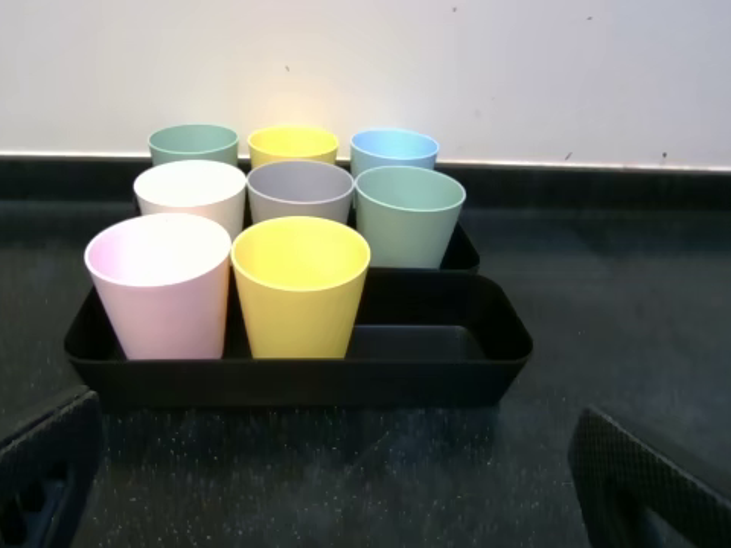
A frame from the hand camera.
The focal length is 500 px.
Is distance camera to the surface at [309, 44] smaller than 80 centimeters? Yes
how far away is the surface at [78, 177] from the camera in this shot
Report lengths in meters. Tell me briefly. The surface at [78, 177] lies at roughly 0.434 meters from the camera.
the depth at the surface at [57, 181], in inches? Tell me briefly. The surface at [57, 181] sits 17.0 inches from the camera.
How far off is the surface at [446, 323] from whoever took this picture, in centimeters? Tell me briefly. The surface at [446, 323] has a depth from the camera of 35.2 centimeters.
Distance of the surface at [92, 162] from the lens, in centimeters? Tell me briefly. The surface at [92, 162] is at a depth of 42.7 centimeters.
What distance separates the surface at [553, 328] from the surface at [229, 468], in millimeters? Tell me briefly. As the crow flies, the surface at [553, 328] to the surface at [229, 468] is 250 millimeters.
